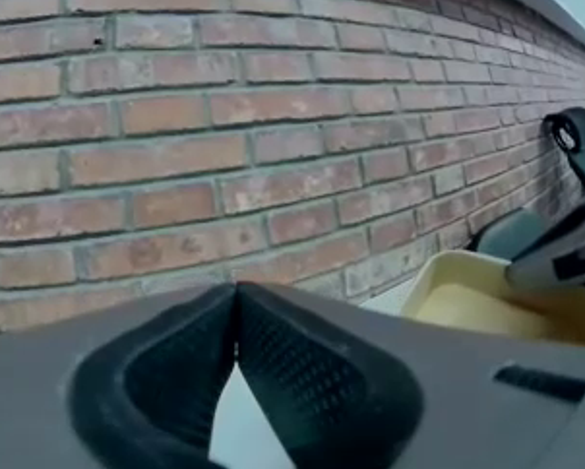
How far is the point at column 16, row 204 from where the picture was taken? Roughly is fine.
Approximately 25 cm.

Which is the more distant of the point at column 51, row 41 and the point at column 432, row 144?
The point at column 432, row 144.

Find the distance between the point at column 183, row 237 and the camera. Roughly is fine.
Approximately 35 cm.

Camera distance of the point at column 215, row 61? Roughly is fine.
Approximately 33 cm.

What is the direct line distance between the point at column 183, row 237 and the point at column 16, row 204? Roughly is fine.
Approximately 21 cm.

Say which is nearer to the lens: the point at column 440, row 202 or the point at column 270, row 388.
The point at column 270, row 388.

